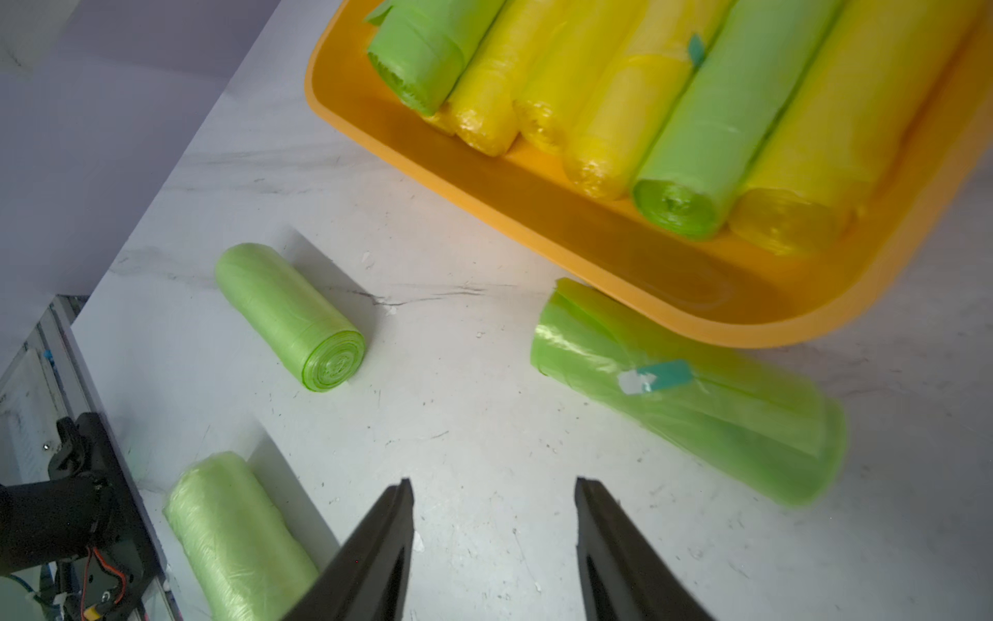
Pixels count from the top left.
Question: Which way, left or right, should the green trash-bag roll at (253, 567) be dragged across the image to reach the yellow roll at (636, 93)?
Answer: right

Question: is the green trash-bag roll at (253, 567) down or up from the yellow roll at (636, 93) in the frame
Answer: down

